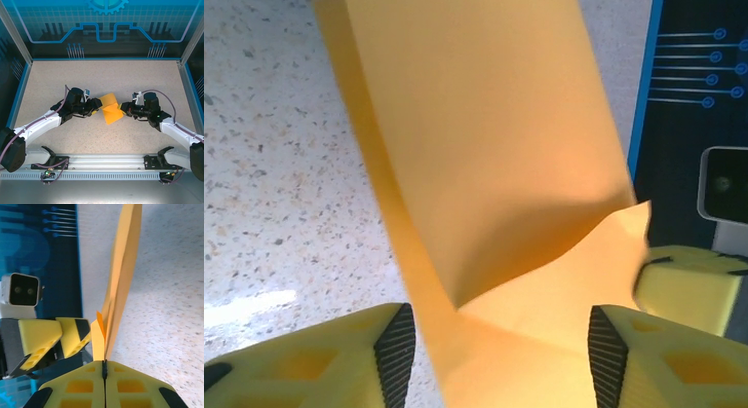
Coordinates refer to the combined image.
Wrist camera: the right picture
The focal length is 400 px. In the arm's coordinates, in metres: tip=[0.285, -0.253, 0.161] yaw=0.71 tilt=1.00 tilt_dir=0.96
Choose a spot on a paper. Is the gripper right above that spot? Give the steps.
Paper: pixel (496, 135)
Going straight down, the gripper lands at: (219, 205)
Error right in the picture ≈ 0.040 m
Error up in the picture ≈ 0.036 m
Picture right, in the arm's axes = (cos(yaw), sin(yaw)) = (cos(0.71), sin(0.71)) = (0.758, 0.652)
Picture up, in the arm's axes = (-sin(yaw), cos(yaw)) = (-0.652, 0.758)
Move = error right × picture right + error up × picture up = 0.040 × (0.758, 0.652) + 0.036 × (-0.652, 0.758) = (0.007, 0.053) m
New position = tip + move = (0.285, -0.253) + (0.007, 0.053) = (0.292, -0.200) m
Length of the move = √(0.007² + 0.053²) = 0.053 m
Lined up (within 0.02 m)? 0.053 ≥ 0.02, so no
